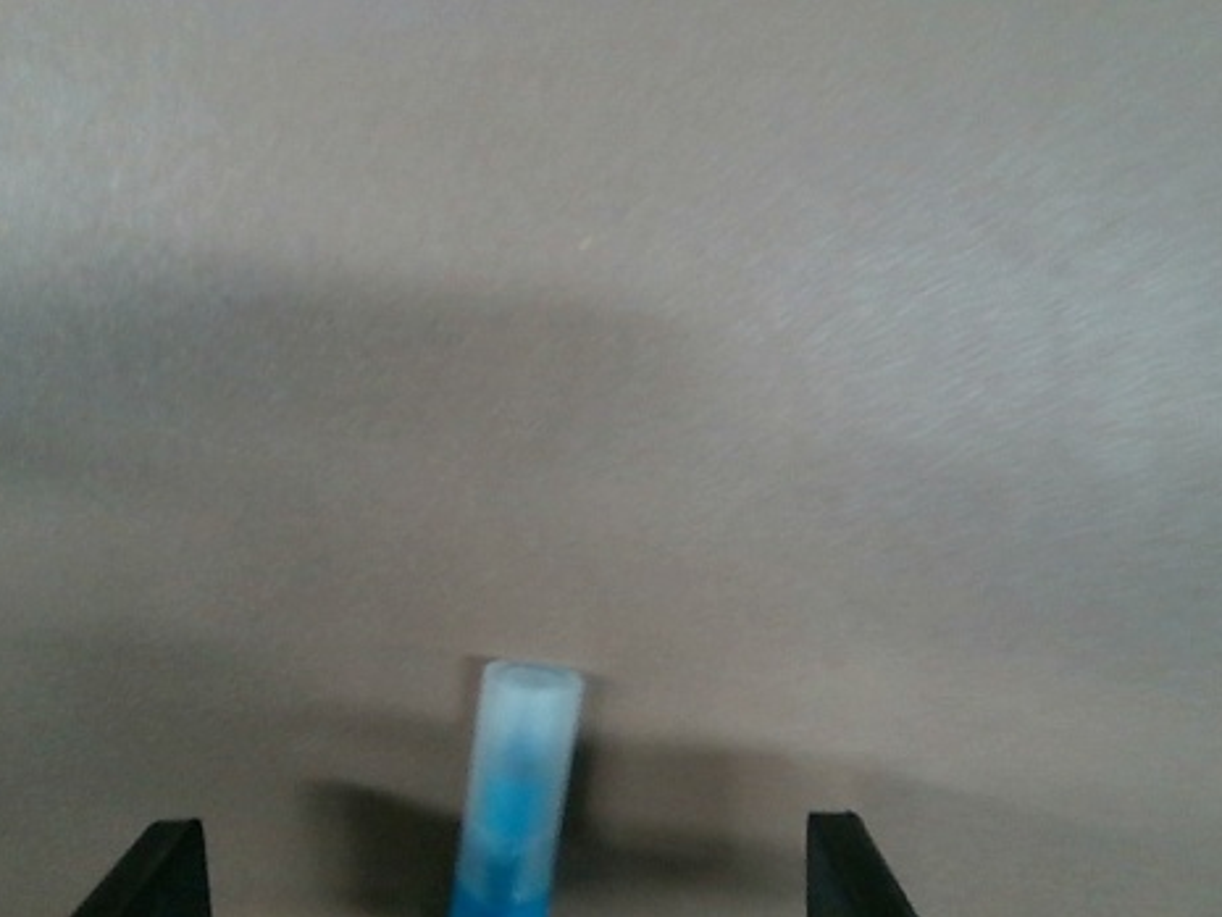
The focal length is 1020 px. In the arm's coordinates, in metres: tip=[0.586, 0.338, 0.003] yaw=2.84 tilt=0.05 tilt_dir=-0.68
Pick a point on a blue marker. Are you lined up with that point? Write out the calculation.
Blue marker: at (532, 702)
Going straight down, the gripper lands at: (509, 834)
Offset right in the image ≈ 0.003 m
Offset up in the image ≈ 0.023 m
Image right, in the arm's axes = (cos(yaw), sin(yaw)) = (cos(2.84), sin(2.84)) = (-0.955, 0.297)
Image up, in the arm's axes = (-sin(yaw), cos(yaw)) = (-0.297, -0.955)
Move = offset right · image right + offset up · image up = 0.003 · (-0.955, 0.297) + 0.023 · (-0.297, -0.955) = (-0.010, -0.021) m
New position = tip + move = (0.586, 0.338) + (-0.010, -0.021) = (0.576, 0.317) m
Distance to move = √((-0.010)² + (-0.021)²) = 0.023 m
Lined up (within 0.02 m)? 0.023 ≥ 0.02, so no
